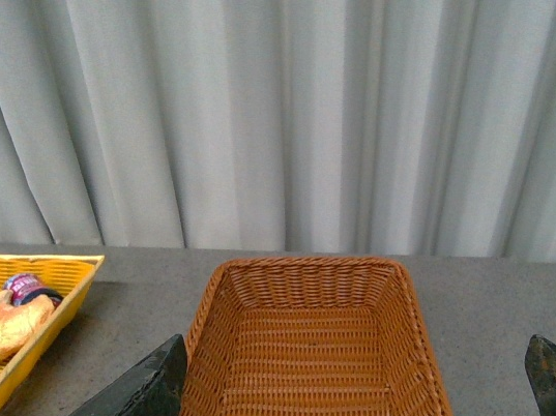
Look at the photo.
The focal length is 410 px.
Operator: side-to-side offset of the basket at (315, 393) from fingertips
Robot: 8 millimetres left
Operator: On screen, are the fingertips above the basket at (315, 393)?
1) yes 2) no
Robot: 1)
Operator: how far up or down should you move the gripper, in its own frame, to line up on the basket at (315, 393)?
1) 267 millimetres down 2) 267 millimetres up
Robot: 1)
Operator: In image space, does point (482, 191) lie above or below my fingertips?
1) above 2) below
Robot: 1)
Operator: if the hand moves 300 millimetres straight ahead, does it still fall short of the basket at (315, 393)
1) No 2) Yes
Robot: 1)
